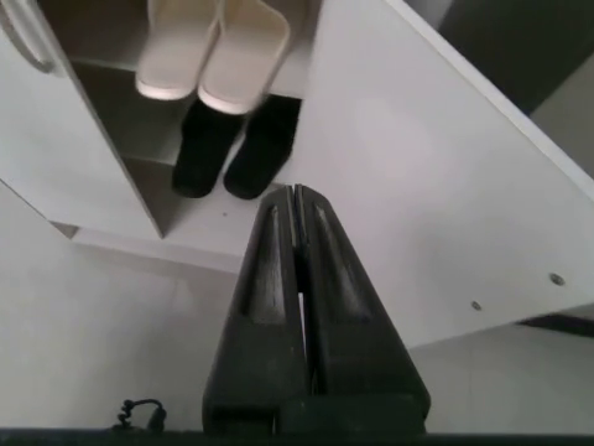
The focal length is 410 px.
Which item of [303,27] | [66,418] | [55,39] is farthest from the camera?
[66,418]

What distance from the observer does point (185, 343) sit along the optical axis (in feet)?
3.293

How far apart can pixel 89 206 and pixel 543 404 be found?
115.1 cm

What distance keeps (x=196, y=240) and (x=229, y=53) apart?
0.510 m

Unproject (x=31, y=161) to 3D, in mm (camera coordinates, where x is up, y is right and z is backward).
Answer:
(102, -442, -643)

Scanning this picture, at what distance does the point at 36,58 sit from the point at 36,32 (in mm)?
44

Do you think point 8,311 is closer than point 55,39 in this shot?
No

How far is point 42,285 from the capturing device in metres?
1.013

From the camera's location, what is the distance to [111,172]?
2.108 ft

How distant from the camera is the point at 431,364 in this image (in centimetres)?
104.5

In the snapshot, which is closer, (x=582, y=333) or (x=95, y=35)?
(x=95, y=35)

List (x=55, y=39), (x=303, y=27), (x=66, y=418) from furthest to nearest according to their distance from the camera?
(x=66, y=418), (x=303, y=27), (x=55, y=39)

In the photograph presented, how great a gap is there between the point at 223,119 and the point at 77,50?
285 millimetres

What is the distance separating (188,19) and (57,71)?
0.600 feet

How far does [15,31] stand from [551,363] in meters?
1.273

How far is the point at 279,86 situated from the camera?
52.4 cm

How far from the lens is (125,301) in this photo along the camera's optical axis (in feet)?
3.351

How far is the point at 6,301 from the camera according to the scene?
39.12 inches

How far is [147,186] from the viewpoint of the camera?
92.3cm

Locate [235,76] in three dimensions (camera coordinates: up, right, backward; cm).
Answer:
(18.4, -7.8, -50.4)

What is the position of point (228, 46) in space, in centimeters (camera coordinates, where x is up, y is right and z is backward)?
(22.7, -8.9, -51.6)

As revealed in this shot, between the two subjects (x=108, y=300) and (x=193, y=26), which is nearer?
(x=193, y=26)

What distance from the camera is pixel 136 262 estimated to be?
105.8 cm
